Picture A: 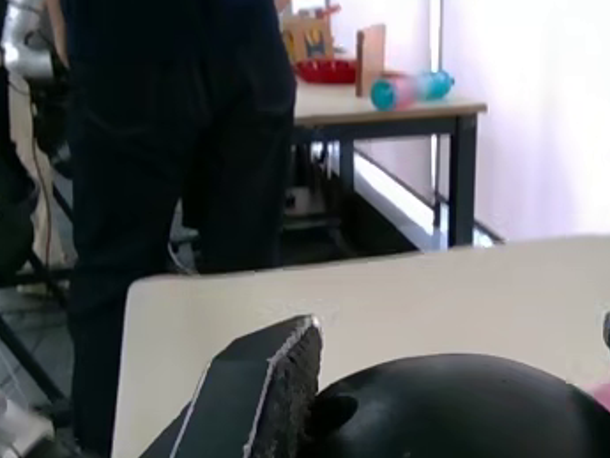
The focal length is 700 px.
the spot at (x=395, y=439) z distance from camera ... 2.9 in.
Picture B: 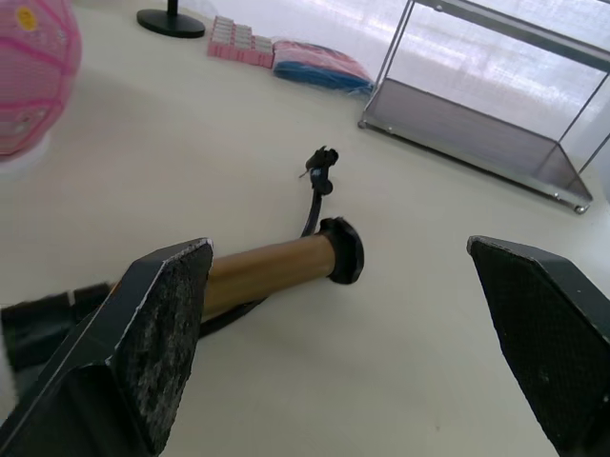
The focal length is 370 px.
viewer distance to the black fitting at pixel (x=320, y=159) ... 12.5 in.
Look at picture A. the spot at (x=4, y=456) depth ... 12.3 in.
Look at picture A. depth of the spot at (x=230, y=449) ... 2.5 in.
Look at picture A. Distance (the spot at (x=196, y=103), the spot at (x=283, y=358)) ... 47.3 in.
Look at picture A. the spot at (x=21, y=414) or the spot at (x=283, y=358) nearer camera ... The spot at (x=283, y=358).
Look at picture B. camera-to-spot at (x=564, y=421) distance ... 2.6 in.
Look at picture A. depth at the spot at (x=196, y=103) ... 49.1 in.
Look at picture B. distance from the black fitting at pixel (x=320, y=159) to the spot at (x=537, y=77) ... 19.7 in.
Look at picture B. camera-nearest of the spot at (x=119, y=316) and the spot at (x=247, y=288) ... The spot at (x=119, y=316).
